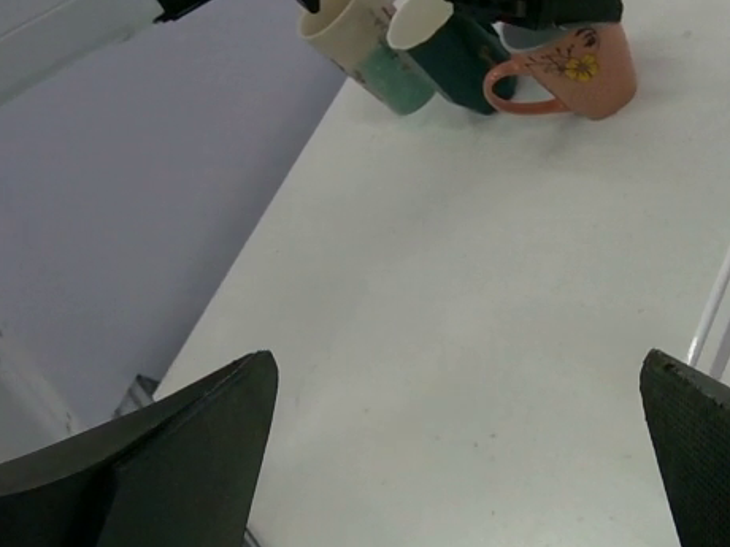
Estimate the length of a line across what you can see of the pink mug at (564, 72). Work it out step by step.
Real span ~ 11.2 cm
Edge pixels: (489, 72), (633, 72)
Apparent span = 633 - 489 = 144 px
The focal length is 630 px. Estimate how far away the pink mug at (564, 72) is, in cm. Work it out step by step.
Distance = focal length * real span / apparent span = 630 * 11.2 / 144 = 49.0 cm
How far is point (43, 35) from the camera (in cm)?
27.9
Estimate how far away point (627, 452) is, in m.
0.378
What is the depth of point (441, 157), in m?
0.621
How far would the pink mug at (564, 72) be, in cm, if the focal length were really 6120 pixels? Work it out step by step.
Distance = focal length * real span / apparent span = 6120 * 11.2 / 144 = 476.0 cm
